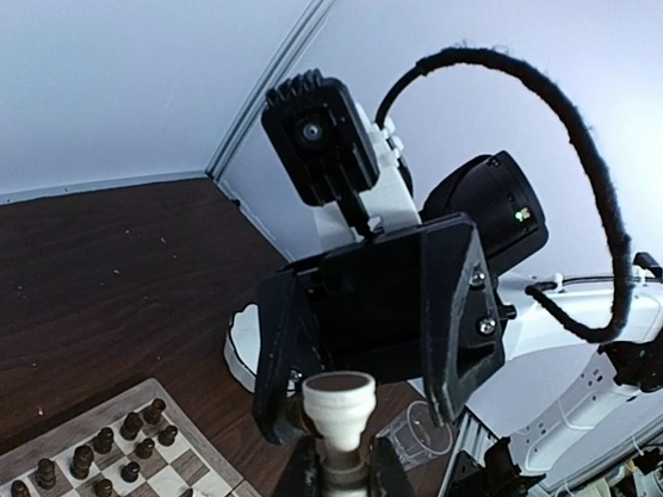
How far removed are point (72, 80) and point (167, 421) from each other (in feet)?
1.420

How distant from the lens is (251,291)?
62.3cm

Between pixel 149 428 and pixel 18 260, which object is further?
pixel 18 260

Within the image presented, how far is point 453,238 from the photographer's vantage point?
153mm

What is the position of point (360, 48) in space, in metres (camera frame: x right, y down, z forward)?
(0.052, -0.368, 0.676)

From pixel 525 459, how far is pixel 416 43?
669mm

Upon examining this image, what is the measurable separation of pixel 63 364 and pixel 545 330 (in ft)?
1.501

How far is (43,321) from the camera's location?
14.28 inches

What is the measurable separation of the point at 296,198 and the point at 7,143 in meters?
0.525

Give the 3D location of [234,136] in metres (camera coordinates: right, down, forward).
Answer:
(-0.204, -0.234, 0.804)

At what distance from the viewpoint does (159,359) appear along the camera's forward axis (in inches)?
17.01

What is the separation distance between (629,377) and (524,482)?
0.213 m

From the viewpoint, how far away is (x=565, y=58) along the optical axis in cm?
52.1

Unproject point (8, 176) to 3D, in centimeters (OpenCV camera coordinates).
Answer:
(-44.7, -9.8, 42.8)

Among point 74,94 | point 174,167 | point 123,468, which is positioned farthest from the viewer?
point 174,167

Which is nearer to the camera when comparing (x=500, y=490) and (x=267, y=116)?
(x=267, y=116)

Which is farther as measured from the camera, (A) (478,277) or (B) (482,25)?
(B) (482,25)

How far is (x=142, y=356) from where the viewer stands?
16.52 inches

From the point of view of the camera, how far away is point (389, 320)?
0.184 m

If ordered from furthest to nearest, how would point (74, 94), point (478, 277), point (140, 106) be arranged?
point (140, 106) > point (74, 94) > point (478, 277)

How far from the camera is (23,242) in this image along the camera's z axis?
407 mm

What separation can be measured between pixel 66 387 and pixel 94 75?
393 mm

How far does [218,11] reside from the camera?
0.529m
